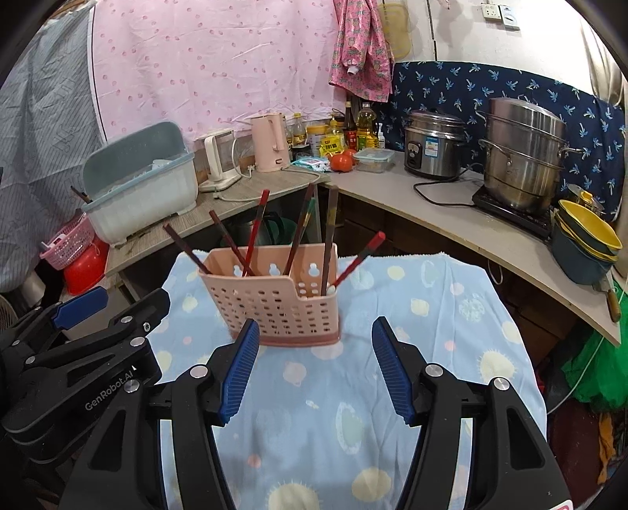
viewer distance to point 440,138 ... 71 centimetres
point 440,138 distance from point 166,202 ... 95 centimetres
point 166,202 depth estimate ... 64 centimetres
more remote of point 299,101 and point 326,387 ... point 299,101
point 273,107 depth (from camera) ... 95 centimetres
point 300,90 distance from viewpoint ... 99 centimetres
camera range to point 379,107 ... 114 centimetres
